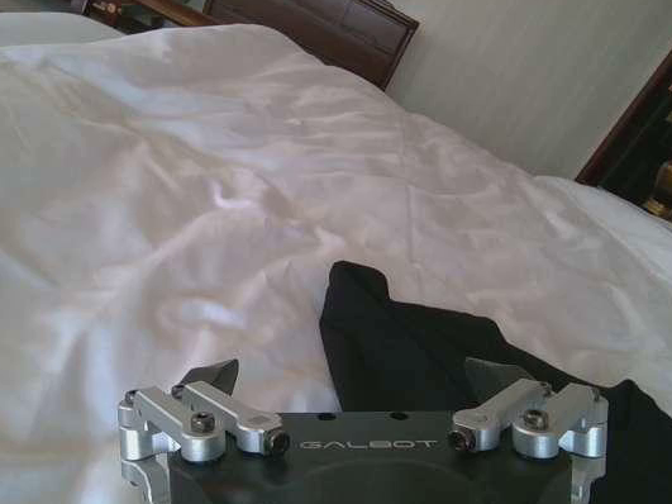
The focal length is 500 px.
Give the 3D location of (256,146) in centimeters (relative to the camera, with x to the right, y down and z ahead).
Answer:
(-10.1, -13.4, 63.2)

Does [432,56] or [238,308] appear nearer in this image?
[238,308]

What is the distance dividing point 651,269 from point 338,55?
7.289ft

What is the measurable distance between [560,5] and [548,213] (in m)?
2.657

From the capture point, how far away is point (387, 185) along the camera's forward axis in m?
0.674

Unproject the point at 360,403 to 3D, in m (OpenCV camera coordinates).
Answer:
(0.014, 0.091, 0.299)

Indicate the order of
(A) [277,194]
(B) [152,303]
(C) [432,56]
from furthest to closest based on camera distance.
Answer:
(C) [432,56]
(A) [277,194]
(B) [152,303]

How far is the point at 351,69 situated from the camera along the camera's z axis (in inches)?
113.95

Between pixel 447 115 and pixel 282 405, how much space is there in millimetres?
3403

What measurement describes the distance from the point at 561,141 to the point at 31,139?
3650 mm

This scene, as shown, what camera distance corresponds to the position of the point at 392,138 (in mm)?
941

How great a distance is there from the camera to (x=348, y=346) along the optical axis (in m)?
0.334

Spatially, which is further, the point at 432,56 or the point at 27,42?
the point at 432,56

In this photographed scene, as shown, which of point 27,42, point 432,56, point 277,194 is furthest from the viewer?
point 432,56

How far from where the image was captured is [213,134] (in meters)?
0.601

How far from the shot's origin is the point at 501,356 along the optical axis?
1.401 feet

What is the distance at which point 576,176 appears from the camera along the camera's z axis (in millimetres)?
3535

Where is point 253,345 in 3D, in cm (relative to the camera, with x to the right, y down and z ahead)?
(-5.0, 5.6, 30.2)

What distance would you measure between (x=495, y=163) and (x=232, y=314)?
1210mm

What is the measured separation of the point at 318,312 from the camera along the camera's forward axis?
14.34 inches

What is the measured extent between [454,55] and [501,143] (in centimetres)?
69.0

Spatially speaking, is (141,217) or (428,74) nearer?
(141,217)

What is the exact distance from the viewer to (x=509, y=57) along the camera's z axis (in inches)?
128.29
